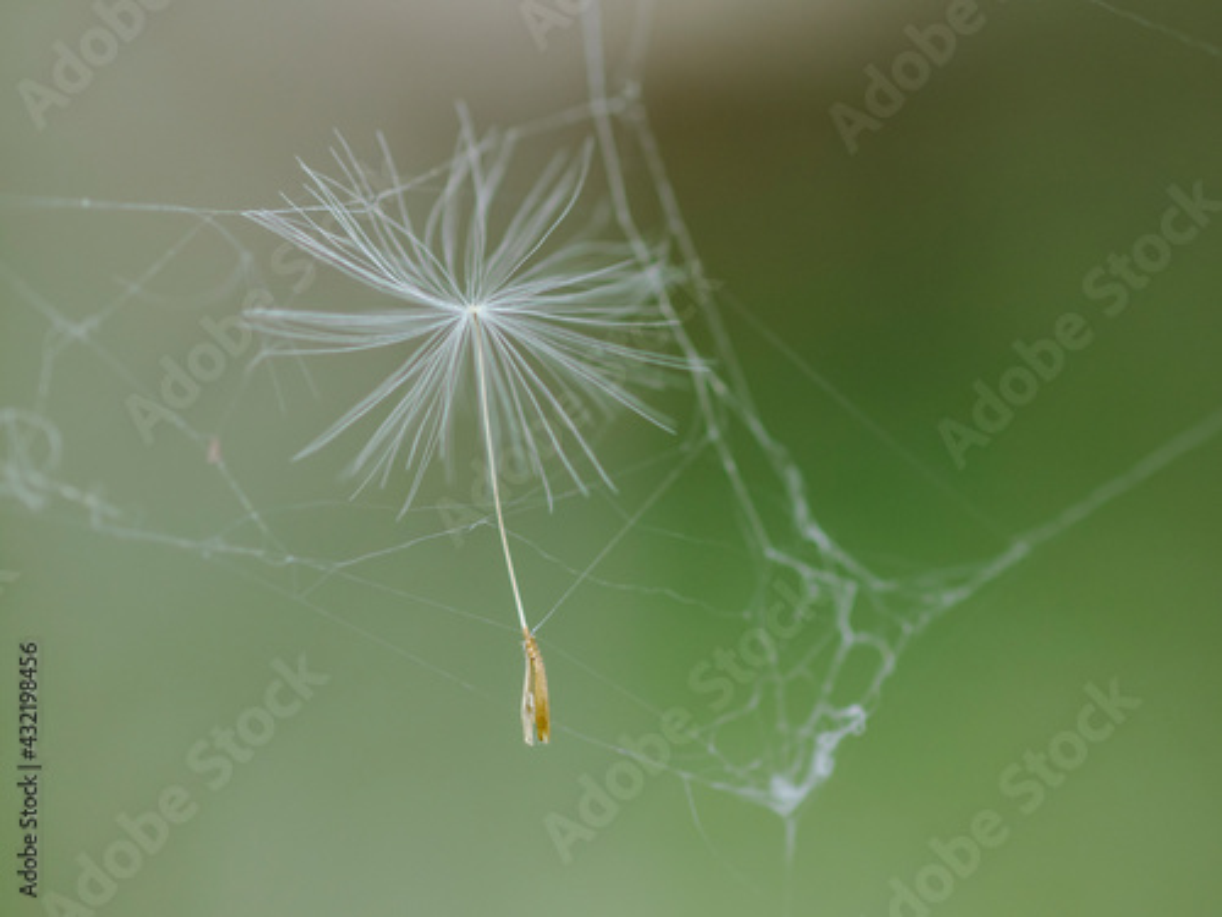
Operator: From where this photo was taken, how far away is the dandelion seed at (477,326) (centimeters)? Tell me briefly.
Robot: Maybe 3.7 cm.
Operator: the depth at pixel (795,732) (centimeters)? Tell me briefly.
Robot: The depth is 4.1 cm.
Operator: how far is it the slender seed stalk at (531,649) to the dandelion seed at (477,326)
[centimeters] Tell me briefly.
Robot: It's about 0.8 cm.
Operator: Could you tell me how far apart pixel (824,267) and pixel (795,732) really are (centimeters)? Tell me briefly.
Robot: Around 1.2 cm.
